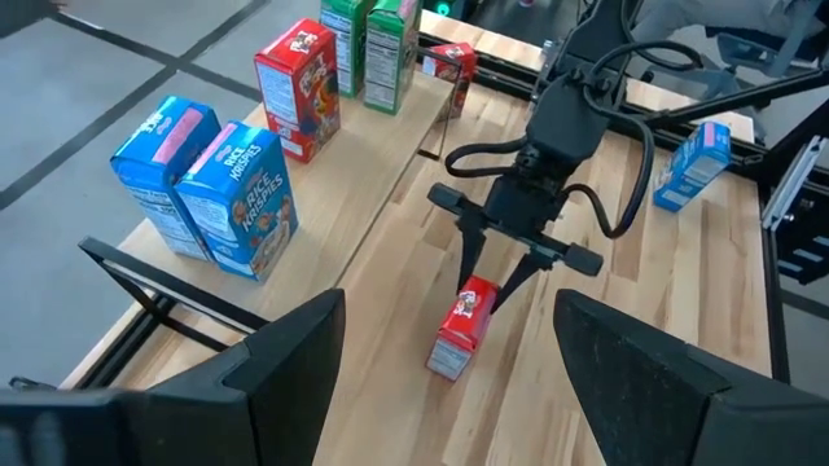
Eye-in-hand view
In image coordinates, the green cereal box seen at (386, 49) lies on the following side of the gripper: left.
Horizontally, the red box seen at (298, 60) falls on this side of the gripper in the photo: left
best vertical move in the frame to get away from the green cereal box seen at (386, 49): down
